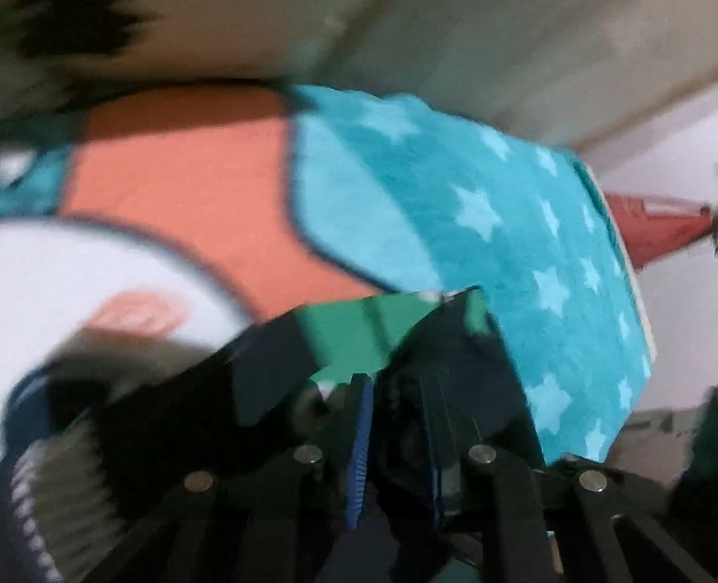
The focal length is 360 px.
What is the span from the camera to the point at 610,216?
468 millimetres

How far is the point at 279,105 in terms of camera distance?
0.206 m

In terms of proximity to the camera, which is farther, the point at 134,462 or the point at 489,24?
the point at 489,24

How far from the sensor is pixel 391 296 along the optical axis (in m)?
0.206

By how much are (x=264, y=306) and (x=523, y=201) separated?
28.1 cm

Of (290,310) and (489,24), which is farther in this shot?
(489,24)

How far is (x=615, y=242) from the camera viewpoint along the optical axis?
447mm

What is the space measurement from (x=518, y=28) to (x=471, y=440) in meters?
0.317

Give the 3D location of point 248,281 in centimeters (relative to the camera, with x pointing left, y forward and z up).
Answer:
(5.4, 16.9, 0.5)

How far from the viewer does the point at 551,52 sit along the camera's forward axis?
258mm

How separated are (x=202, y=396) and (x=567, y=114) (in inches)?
19.85

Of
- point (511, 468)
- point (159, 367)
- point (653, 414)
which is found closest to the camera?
point (511, 468)

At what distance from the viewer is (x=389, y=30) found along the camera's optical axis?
20.8 cm

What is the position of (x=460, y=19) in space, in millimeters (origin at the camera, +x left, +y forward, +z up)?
(-72, 210, 210)

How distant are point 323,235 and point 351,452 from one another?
0.455 ft

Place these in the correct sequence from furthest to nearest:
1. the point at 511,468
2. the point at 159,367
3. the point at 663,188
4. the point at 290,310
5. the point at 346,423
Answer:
the point at 663,188 > the point at 290,310 > the point at 159,367 > the point at 346,423 > the point at 511,468

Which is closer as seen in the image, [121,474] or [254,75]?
[121,474]

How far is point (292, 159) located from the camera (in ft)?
0.662

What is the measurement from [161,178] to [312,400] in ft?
0.437

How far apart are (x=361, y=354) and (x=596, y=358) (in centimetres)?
28.9

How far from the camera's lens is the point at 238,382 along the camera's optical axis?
0.150 metres

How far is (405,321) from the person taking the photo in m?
0.202

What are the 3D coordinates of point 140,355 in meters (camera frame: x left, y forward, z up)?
(0.096, 0.134, -0.028)
